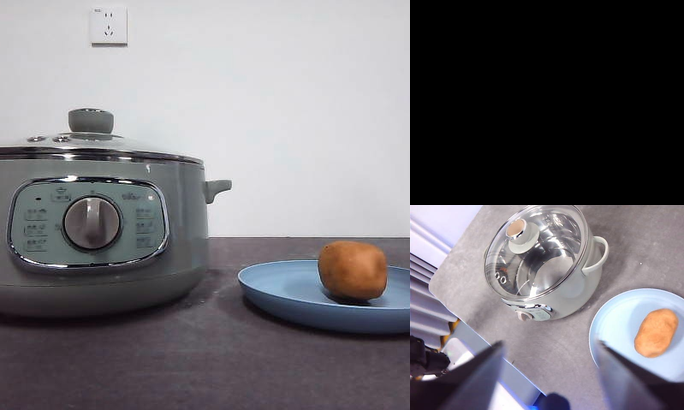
What depth does the camera see the steamer at <551, 286> at?
Answer: 34.4 cm
Distance of the plate at <615, 329> from the lens?
Answer: 39.9 cm
What is the depth value of the surface at <677, 239>?
Answer: 41.7 cm
depth of the surface at <421, 314>
Answer: 132.6 cm
I'm checking: the surface at <662, 273> further than 18 cm from the camera? True or false?
Answer: true
Need the farther of the surface at <480, 320> and the surface at <629, 349> from the camera.
Answer: the surface at <480, 320>
